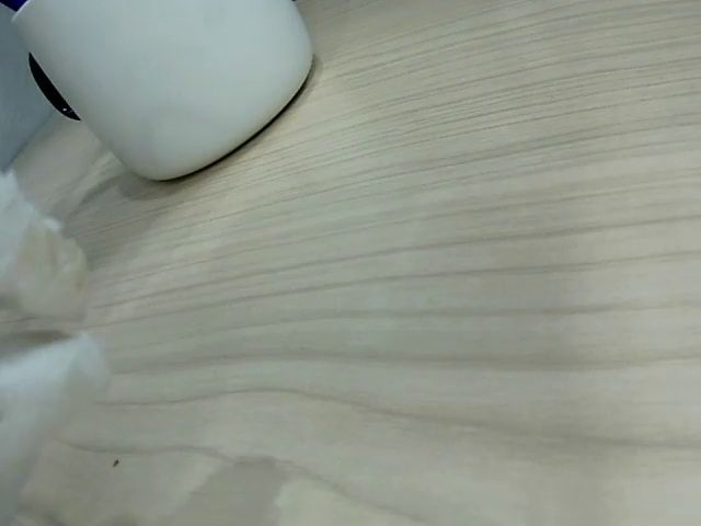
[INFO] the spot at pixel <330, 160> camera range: 0.163 meters
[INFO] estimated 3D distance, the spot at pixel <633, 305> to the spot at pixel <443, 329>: 0.032 meters
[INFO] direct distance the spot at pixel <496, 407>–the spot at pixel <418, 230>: 0.046 meters
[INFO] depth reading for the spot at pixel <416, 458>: 0.091 meters
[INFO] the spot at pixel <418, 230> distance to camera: 0.126 meters
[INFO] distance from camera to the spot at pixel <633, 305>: 0.090 meters
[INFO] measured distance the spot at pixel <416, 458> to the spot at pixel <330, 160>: 0.093 meters
